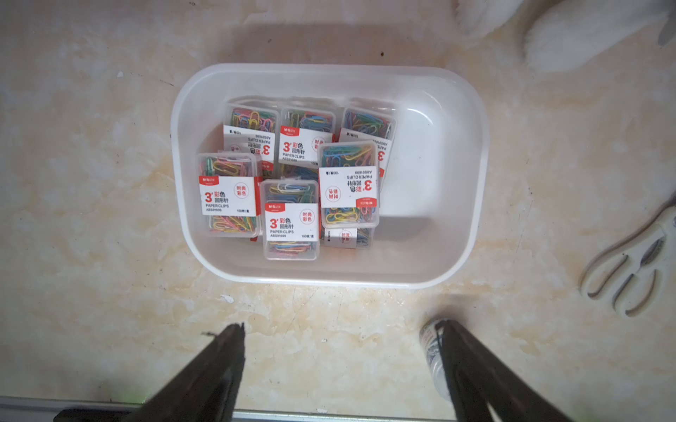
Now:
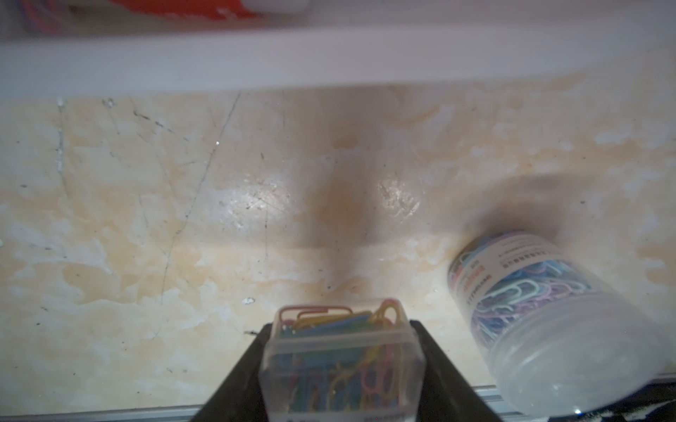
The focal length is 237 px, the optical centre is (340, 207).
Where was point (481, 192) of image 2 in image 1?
[429, 301]
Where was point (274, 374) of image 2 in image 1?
moved
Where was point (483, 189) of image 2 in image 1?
[429, 301]
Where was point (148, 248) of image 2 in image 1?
[287, 311]
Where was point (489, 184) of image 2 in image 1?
[432, 299]
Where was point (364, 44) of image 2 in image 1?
[383, 249]
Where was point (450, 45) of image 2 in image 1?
[411, 251]
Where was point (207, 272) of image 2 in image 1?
[307, 325]
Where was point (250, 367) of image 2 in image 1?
on the gripper
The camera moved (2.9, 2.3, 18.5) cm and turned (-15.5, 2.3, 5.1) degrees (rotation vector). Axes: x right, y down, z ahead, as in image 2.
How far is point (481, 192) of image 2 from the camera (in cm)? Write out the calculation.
Match in image 1: (429, 301)
Lens distortion: small
Corrected for the turn = (429, 301) rotated by (15.5, -2.3, -5.1) degrees = (418, 225)
Disparity in x = 418 - 481 = -63 px
Pixels from centre = 418 - 340 = 78 px
Depth = (focal length · move right - pixels from centre · move ahead) / disparity = (237 · 2.9 - 78 · 18.5) / (-63) = (687.3 - 1443) / (-63) = -755.7 / (-63) = 12.0 cm
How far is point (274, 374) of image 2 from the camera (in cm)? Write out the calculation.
Match in image 1: it moved, so can't triangulate
Depth by eye ≈ 6.9 cm
